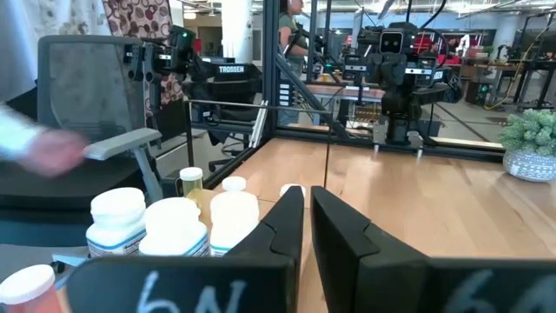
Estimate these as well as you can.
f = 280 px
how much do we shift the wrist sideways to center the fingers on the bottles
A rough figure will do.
left: 0.09m

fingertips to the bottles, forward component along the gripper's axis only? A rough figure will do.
0.09m

